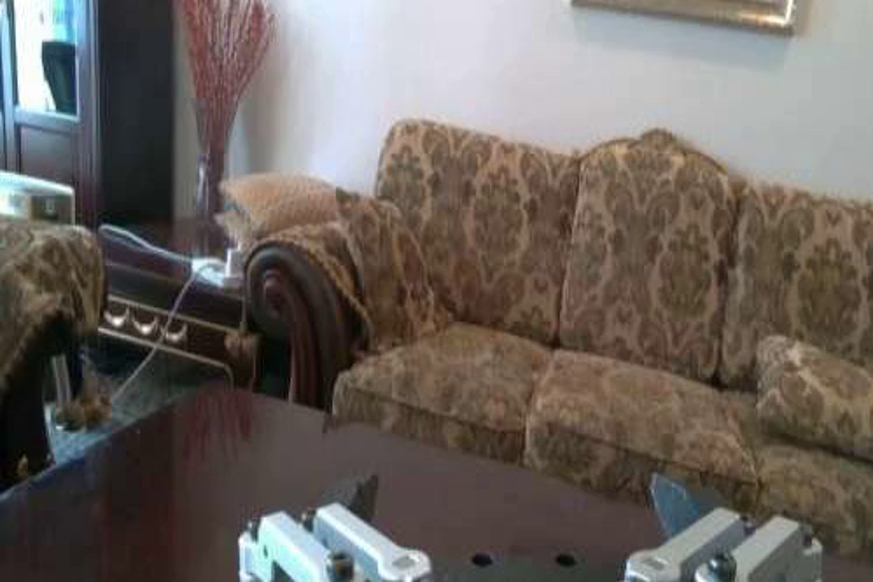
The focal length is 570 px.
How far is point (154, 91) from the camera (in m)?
2.551
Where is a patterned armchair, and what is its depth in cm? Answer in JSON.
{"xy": [11, 289], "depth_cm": 115.9}
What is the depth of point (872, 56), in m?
2.002
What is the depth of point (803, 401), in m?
1.494
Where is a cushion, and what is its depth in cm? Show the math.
Pixel: (656, 205)
Endpoints: (570, 242), (726, 261)
Size in the image = sqrt((726 - 570)^2 + (261 - 242)^2) = 157 px
Actual size ≈ 52.5 cm
Distance from the camera = focal length * actual size / size in the image = 570 * 52.5 / 157 = 190.6 cm
